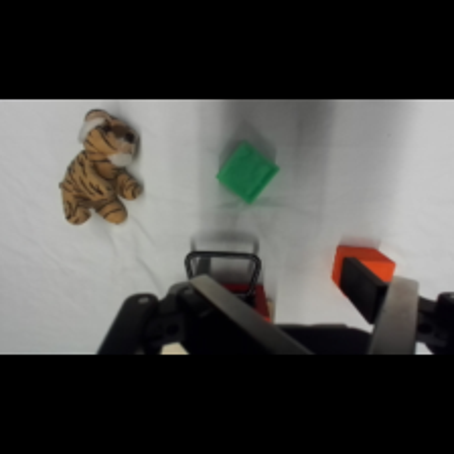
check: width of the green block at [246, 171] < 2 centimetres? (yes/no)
No.
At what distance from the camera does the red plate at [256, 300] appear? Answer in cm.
34 centimetres.
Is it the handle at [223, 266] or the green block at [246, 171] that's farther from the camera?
The handle.
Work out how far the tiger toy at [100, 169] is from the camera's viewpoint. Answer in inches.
12 inches.
